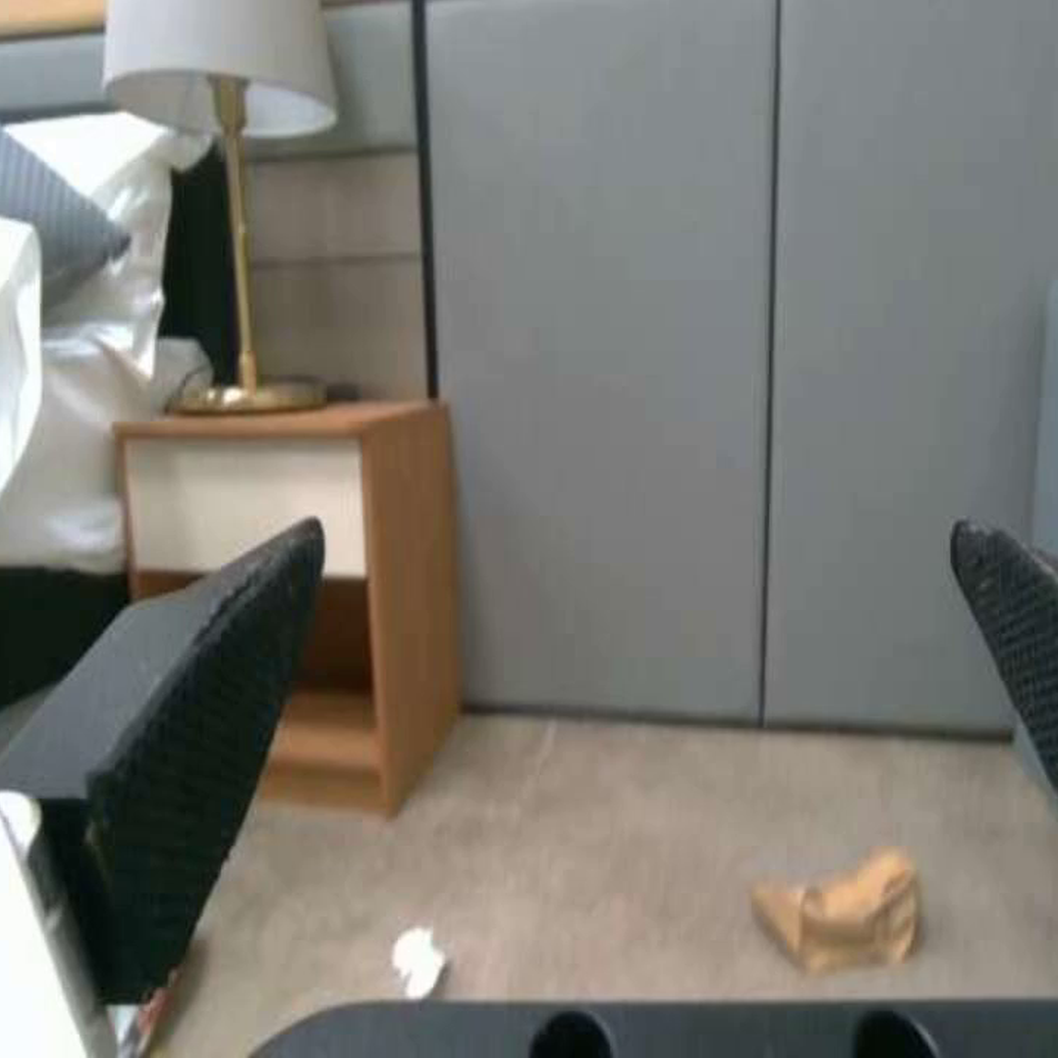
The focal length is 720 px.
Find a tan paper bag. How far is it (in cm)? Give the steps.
Position in the image: (845, 909)
Edges: (773, 939), (919, 897)
Size in the image = √((919 − 773)² + (939 − 897)²) = 152 px
Real size ≈ 17.1 cm
Distance = focal length × real size ÷ size in the image = 720 × 17.1 ÷ 152 = 81.0 cm
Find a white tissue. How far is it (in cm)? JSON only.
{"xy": [420, 957], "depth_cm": 76.7}
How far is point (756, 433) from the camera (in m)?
1.133
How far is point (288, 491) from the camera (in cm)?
95.8
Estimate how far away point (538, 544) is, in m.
1.239
